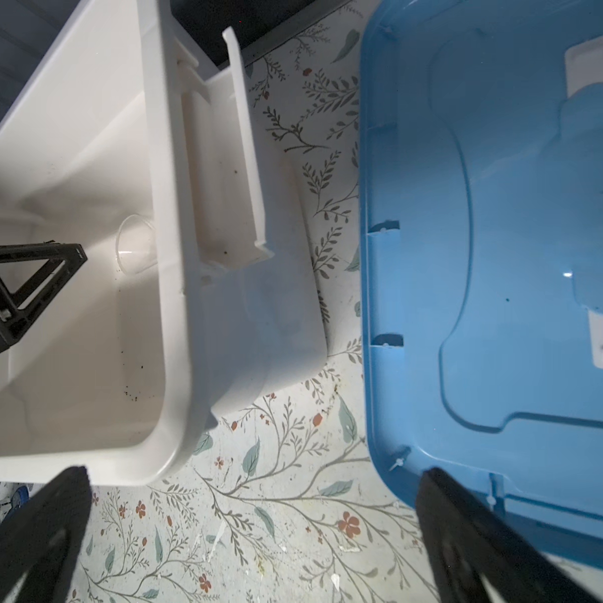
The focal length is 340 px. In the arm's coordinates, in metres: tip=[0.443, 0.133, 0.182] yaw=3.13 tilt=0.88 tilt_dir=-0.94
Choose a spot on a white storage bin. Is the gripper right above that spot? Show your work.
White storage bin: at (122, 134)
Where the gripper would land: (396, 415)
Offset right in the picture ≈ -0.161 m
Offset up in the picture ≈ 0.199 m
Picture right, in the arm's axes = (cos(yaw), sin(yaw)) = (cos(3.13), sin(3.13)) = (-1.000, 0.012)
Picture up, in the arm's axes = (-sin(yaw), cos(yaw)) = (-0.012, -1.000)
Move = offset right × picture right + offset up × picture up = -0.161 × (-1.000, 0.012) + 0.199 × (-0.012, -1.000) = (0.159, -0.201) m
Target = tip + move = (0.443, 0.133) + (0.159, -0.201) = (0.602, -0.068) m
Length of the move = √(0.159² + (-0.201)²) = 0.256 m
Lined up (within 0.02 m)? 0.256 ≥ 0.02, so no
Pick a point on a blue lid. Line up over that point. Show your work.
Blue lid: at (558, 160)
Where the gripper would land: (396, 415)
Offset right in the picture ≈ 0.099 m
Offset up in the picture ≈ 0.135 m
Picture right, in the arm's axes = (cos(yaw), sin(yaw)) = (cos(3.13), sin(3.13)) = (-1.000, 0.012)
Picture up, in the arm's axes = (-sin(yaw), cos(yaw)) = (-0.012, -1.000)
Move = offset right × picture right + offset up × picture up = 0.099 × (-1.000, 0.012) + 0.135 × (-0.012, -1.000) = (-0.101, -0.134) m
Target = tip + move = (0.443, 0.133) + (-0.101, -0.134) = (0.342, -0.001) m
Length of the move = √((-0.101)² + (-0.134)²) = 0.168 m
Lined up before moving (within 0.02 m)? 0.168 ≥ 0.02, so no
